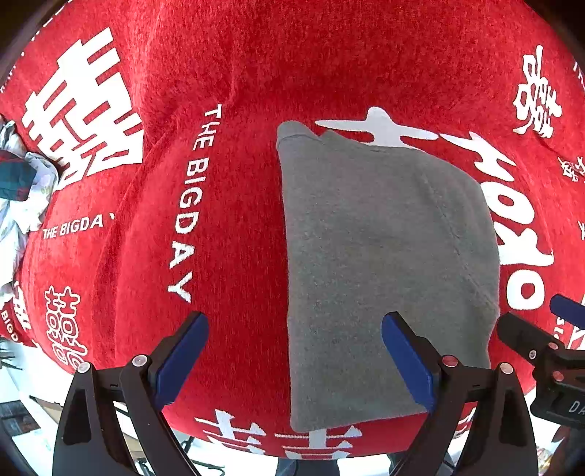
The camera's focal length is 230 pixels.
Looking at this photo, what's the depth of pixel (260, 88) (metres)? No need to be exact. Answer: Roughly 0.28 metres from the viewpoint.
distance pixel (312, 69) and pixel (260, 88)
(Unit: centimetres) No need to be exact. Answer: 9 centimetres or so.
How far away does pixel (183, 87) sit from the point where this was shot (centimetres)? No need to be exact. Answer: It's 26 centimetres away.
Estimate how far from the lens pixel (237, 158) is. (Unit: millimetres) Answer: 302 millimetres from the camera.
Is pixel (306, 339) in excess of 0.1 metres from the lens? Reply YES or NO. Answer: YES.
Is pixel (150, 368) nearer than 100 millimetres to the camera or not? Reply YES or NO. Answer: YES.
